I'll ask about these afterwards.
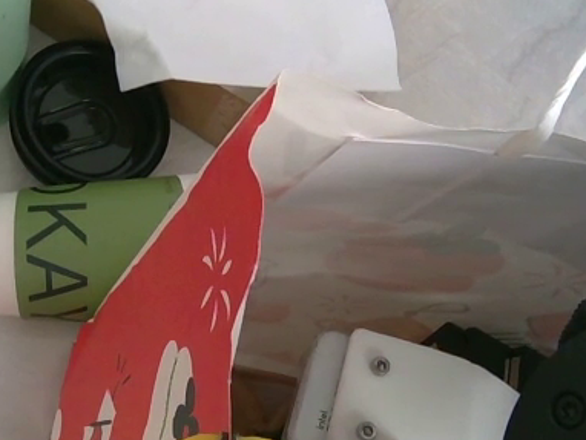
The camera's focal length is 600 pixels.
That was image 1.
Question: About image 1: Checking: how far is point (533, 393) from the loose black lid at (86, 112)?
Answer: about 29.6 cm

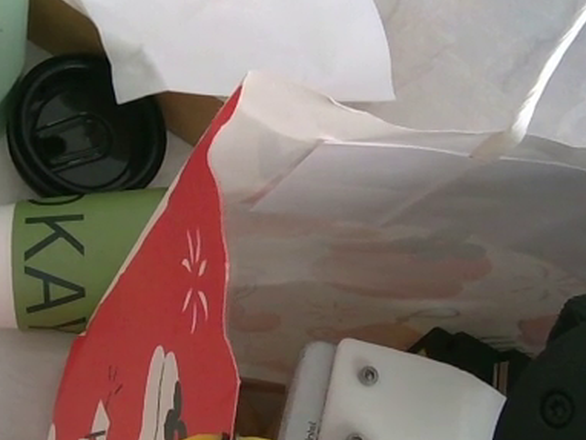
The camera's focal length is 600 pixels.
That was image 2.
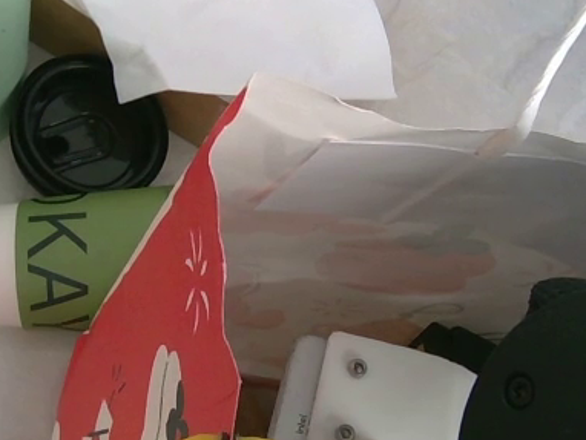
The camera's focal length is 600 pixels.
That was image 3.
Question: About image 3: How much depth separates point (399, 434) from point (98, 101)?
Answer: about 17.2 cm

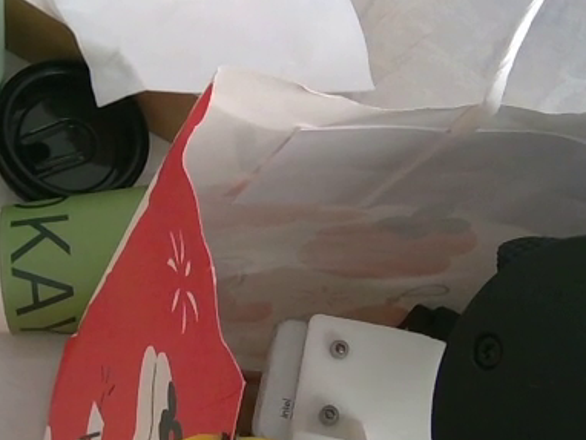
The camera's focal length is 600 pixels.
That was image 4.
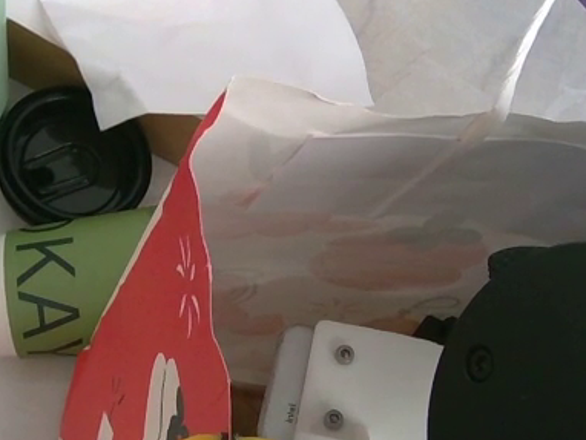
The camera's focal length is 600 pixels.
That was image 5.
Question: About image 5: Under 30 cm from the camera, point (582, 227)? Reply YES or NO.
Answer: YES

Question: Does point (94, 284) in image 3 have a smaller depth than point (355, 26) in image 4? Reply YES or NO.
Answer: YES

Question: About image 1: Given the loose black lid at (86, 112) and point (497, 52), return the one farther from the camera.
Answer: point (497, 52)

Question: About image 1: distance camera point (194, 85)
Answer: about 35.0 cm

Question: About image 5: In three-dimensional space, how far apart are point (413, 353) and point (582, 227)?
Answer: about 5.9 cm

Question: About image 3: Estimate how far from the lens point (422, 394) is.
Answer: about 18.7 cm

